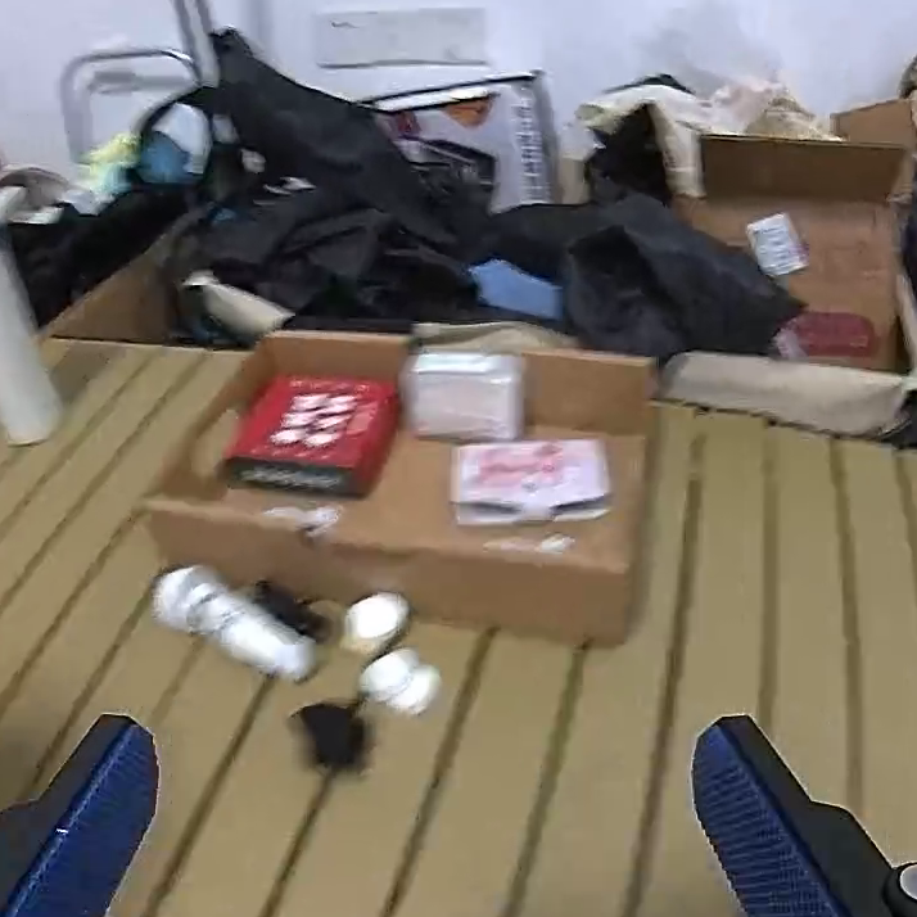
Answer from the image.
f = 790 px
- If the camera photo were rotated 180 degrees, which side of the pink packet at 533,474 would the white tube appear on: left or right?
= right
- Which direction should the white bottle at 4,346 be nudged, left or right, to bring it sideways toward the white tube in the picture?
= right
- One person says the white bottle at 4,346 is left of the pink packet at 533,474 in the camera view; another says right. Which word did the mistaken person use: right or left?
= right
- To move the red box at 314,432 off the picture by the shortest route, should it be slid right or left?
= left
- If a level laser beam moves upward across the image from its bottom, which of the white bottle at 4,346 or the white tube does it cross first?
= the white tube
